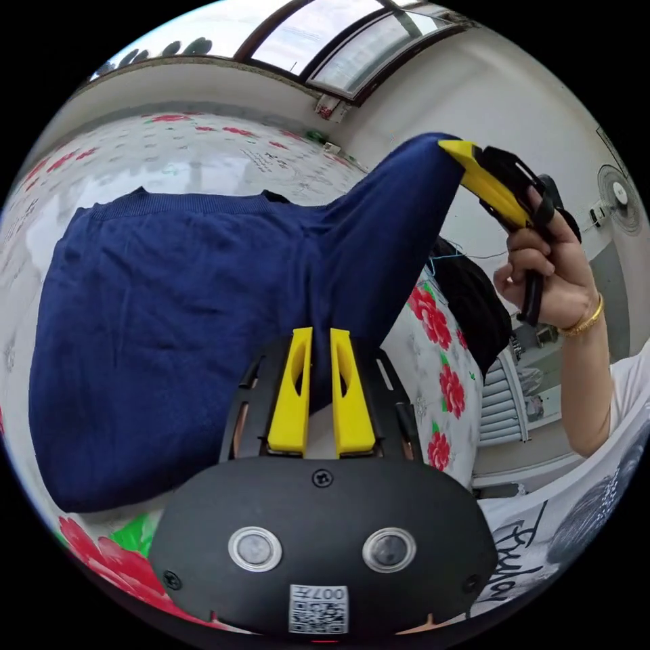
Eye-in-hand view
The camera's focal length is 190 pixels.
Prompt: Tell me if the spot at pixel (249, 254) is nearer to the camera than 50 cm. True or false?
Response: true

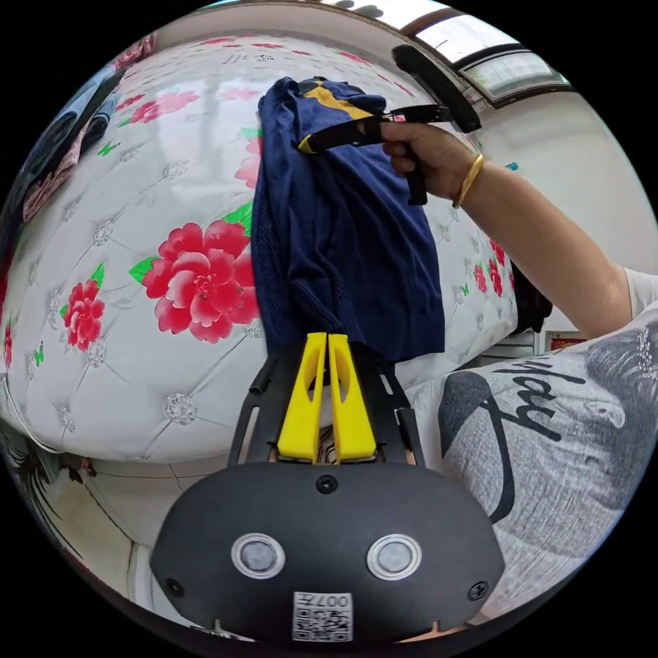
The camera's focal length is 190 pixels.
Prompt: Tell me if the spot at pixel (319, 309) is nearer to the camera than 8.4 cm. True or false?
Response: false

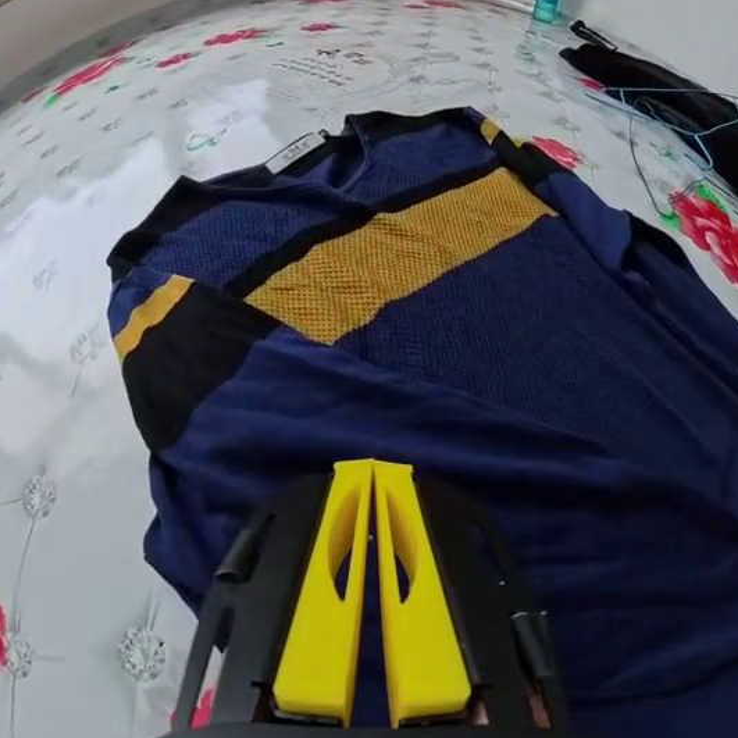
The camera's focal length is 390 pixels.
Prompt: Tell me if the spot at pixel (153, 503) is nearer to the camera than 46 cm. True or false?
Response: true

